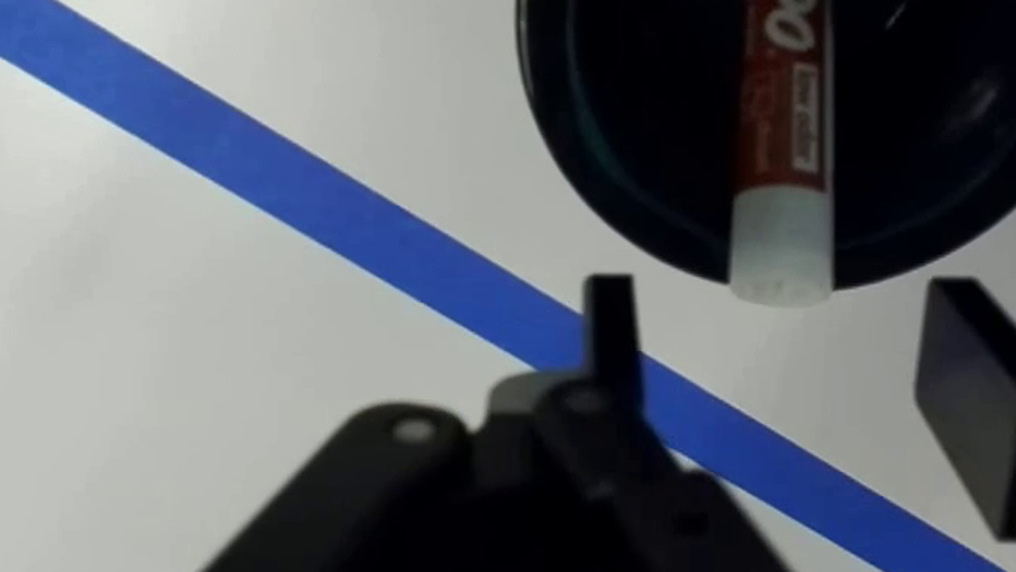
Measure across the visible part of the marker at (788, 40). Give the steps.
Physical size ≈ 1.6 cm
Edge pixels: (743, 40), (830, 40)
Apparent size = 830 - 743 = 87 px
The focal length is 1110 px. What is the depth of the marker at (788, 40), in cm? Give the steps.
Distance = focal length · physical size / apparent size = 1110 · 1.6 / 87 = 20.4 cm
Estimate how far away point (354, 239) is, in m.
0.315
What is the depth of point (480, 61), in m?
0.288
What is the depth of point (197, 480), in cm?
35.9
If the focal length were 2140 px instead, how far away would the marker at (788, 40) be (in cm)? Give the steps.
Distance = focal length · physical size / apparent size = 2140 · 1.6 / 87 = 39.4 cm
